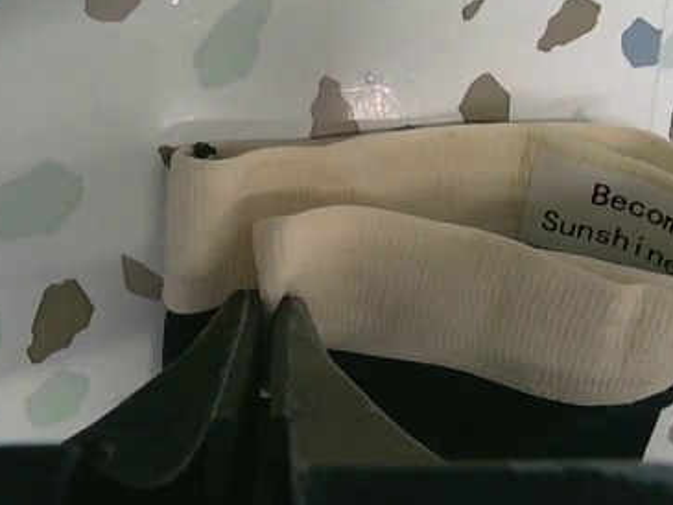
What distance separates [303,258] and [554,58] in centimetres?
8.4

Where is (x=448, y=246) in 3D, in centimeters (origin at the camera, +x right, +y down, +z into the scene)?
(2.3, -0.2, 15.0)

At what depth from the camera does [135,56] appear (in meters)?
0.137

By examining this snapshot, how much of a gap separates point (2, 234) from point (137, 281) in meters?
0.030

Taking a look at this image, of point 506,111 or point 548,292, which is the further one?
point 506,111

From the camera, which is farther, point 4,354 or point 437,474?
point 4,354

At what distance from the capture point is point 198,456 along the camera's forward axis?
0.072 meters

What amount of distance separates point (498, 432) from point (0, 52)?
13.9cm

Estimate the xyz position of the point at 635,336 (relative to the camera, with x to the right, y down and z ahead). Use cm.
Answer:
(6.0, 1.7, 14.7)

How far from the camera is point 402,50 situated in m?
0.161

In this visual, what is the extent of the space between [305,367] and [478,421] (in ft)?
0.286

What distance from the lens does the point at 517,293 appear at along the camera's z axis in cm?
15.0

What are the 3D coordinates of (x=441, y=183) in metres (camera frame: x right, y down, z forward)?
(0.025, -0.017, 0.172)

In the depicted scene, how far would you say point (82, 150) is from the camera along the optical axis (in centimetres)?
14.1

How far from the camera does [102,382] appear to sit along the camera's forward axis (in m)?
0.165

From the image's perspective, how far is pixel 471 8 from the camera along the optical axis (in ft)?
0.535

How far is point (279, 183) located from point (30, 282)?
0.184 feet

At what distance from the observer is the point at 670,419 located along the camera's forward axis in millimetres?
265

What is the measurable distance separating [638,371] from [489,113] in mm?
69

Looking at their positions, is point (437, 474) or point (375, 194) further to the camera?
point (375, 194)

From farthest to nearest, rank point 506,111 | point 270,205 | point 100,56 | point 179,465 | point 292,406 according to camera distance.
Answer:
1. point 506,111
2. point 270,205
3. point 100,56
4. point 292,406
5. point 179,465

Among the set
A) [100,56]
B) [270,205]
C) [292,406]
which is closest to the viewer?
[292,406]

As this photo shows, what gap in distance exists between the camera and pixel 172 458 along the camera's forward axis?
71mm
